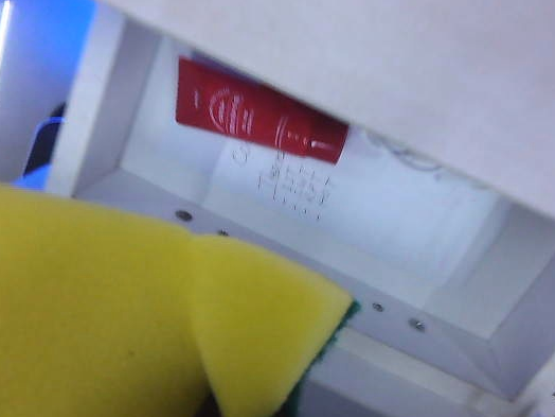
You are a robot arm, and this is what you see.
(1) How far is pixel x=115, y=87 from me, looking through this camera?
Solution: Pixel x=115, y=87 sits about 12.0 inches away.
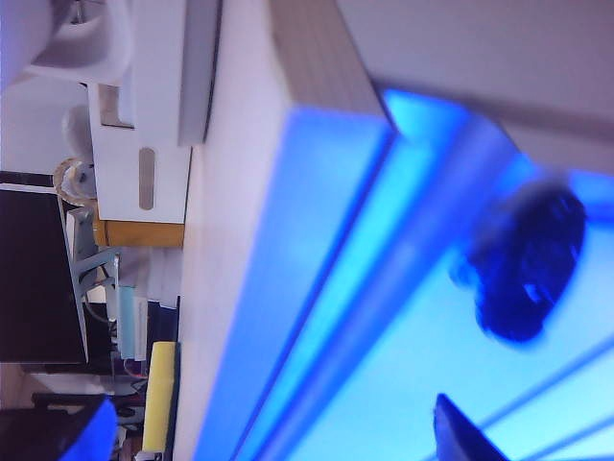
(2) How far is pixel x=61, y=197 from me, looking through this camera?
Solution: Pixel x=61, y=197 sits about 24.8 inches away.
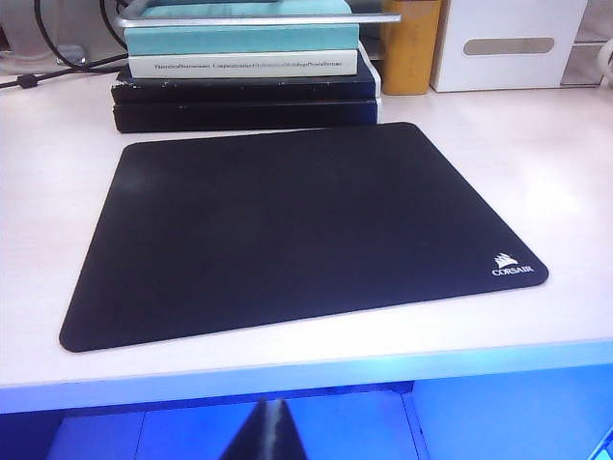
(3) How far is pixel x=105, y=126 from me, looking through this camera?
Solution: Pixel x=105, y=126 sits about 20.0 inches away.
